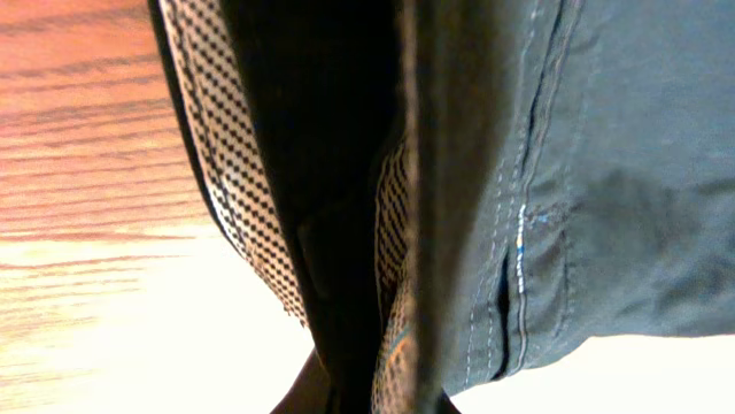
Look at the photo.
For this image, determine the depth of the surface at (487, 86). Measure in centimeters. about 14.1 centimeters
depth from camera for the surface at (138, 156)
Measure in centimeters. about 12.6 centimeters
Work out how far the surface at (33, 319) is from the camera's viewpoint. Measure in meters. about 0.150 meters
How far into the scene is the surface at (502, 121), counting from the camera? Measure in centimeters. about 15.1 centimeters
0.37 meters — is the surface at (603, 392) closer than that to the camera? yes
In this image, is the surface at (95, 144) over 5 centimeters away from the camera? yes
